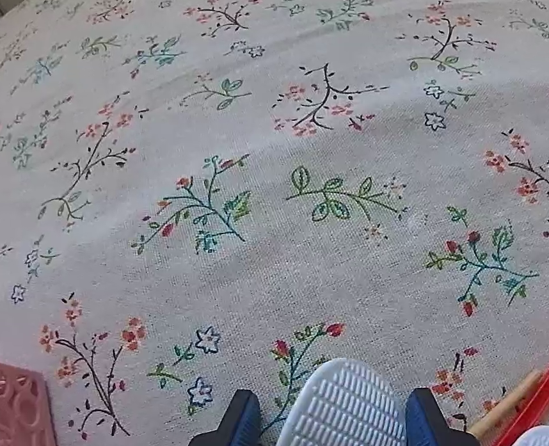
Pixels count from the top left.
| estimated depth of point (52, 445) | 12.1 centimetres |
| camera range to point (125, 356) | 13.6 centimetres |
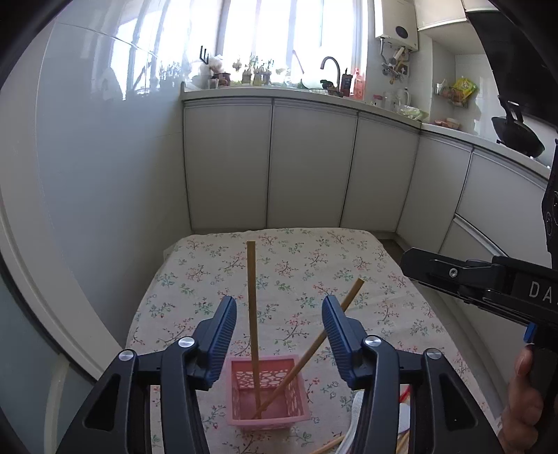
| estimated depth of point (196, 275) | 45.7 centimetres |
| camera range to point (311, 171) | 98.3 centimetres |
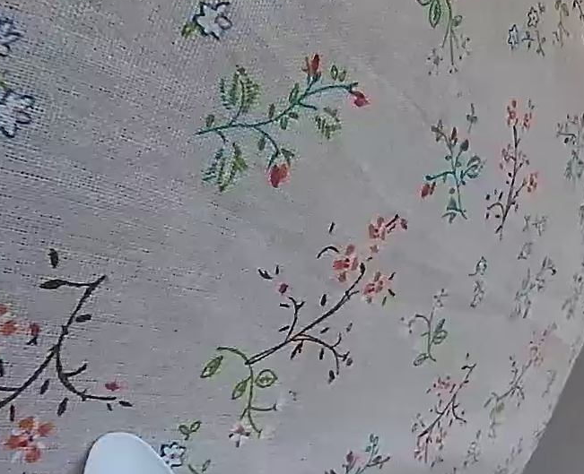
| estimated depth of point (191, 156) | 10.1 centimetres |
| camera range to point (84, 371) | 9.5 centimetres |
